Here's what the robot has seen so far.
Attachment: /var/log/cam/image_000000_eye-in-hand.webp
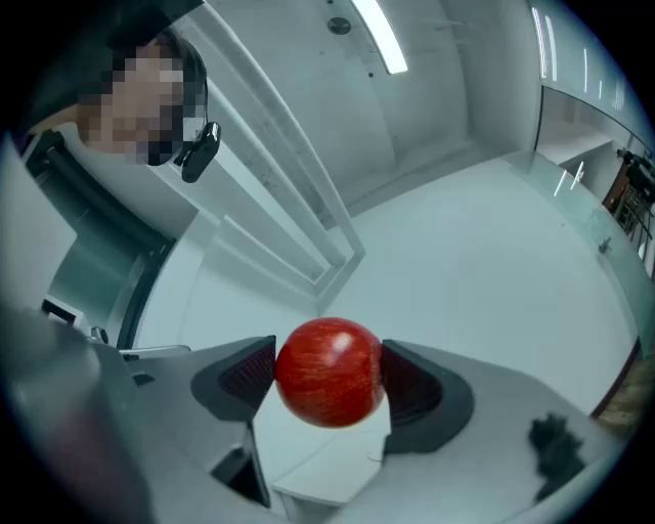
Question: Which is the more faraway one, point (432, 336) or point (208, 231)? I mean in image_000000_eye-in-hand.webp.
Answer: point (432, 336)

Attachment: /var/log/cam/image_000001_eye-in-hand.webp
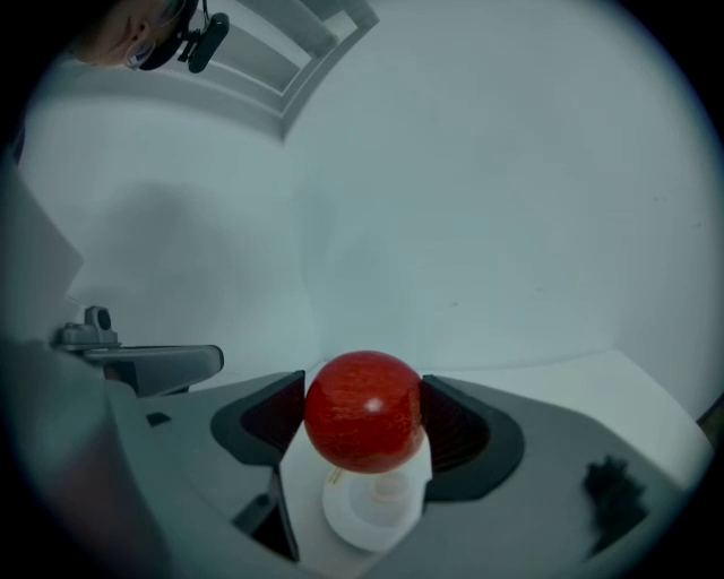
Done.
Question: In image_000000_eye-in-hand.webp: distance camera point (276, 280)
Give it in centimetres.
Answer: 94.3

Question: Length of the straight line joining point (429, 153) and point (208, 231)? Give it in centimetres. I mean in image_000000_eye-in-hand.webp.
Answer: 273.2

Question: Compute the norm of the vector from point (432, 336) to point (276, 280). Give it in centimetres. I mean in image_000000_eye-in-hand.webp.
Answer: 98.0

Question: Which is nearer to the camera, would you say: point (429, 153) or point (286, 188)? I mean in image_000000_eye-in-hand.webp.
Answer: point (286, 188)

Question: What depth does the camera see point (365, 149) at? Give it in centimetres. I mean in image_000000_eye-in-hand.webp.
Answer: 175.9

